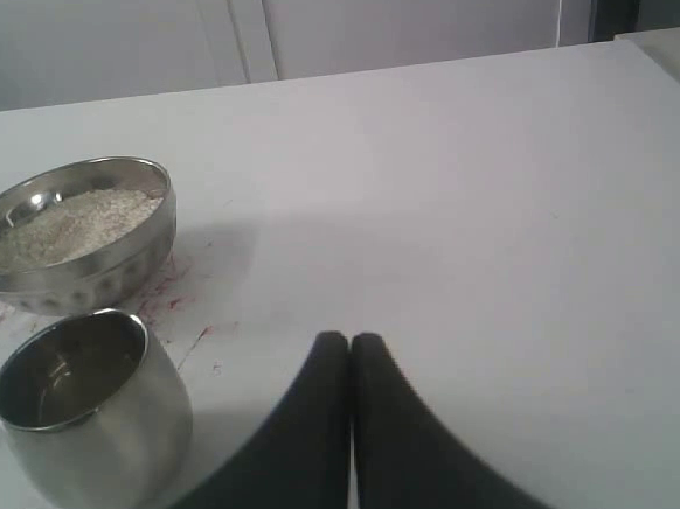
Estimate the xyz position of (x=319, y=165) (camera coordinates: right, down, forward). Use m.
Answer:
(-0.019, -0.083, 0.530)

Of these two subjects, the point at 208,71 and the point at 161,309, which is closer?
the point at 161,309

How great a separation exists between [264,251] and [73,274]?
132 millimetres

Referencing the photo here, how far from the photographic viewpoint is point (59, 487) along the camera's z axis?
24.7 cm

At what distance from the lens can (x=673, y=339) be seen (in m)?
0.324

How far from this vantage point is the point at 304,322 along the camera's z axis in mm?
365

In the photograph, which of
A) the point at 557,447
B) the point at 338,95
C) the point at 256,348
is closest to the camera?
the point at 557,447

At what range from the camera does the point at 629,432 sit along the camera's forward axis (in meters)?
0.281

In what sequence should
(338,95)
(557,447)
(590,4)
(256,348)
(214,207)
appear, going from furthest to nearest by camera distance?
1. (590,4)
2. (338,95)
3. (214,207)
4. (256,348)
5. (557,447)

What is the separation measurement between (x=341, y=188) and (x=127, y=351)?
0.840 feet

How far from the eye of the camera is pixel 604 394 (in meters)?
0.299

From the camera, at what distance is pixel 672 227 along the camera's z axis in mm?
400

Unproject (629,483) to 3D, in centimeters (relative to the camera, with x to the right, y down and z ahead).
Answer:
(12.7, 10.0, 26.1)

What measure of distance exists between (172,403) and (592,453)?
7.66 inches

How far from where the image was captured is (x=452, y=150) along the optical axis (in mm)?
519

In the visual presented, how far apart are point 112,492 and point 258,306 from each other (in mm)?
150

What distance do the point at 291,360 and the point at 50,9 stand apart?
1030mm

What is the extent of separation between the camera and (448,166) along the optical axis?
0.497m

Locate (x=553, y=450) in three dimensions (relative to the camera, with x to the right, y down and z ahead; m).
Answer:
(0.100, 0.092, 0.278)

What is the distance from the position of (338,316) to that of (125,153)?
36.0 centimetres

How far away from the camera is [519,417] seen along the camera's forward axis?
0.294 metres

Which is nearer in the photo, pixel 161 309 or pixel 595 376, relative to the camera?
pixel 595 376

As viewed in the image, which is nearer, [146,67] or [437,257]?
[437,257]
